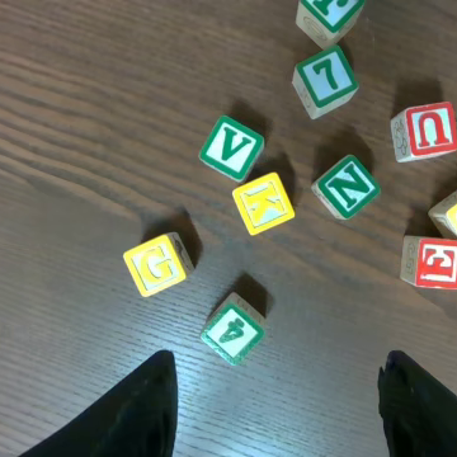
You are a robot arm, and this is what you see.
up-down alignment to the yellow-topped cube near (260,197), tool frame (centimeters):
2 down
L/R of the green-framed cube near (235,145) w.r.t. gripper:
left
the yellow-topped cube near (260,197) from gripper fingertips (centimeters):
16
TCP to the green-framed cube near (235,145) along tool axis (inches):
7
